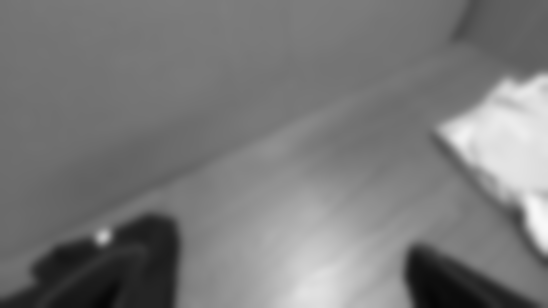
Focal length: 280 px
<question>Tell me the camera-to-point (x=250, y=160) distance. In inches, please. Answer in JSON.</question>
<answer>{"value_in": 28.8}</answer>
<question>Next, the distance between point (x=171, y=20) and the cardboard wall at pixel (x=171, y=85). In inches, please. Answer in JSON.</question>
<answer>{"value_in": 4.9}</answer>
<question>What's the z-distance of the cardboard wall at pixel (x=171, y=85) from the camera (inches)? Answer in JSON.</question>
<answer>{"value_in": 20.9}</answer>
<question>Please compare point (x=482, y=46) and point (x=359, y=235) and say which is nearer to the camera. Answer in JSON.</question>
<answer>{"value": "point (x=359, y=235)"}</answer>
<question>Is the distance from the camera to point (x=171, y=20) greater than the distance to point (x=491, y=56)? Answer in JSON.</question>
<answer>{"value": false}</answer>
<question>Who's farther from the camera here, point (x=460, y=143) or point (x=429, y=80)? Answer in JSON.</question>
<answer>{"value": "point (x=429, y=80)"}</answer>
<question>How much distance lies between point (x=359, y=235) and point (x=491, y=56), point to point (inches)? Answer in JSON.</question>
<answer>{"value_in": 31.6}</answer>
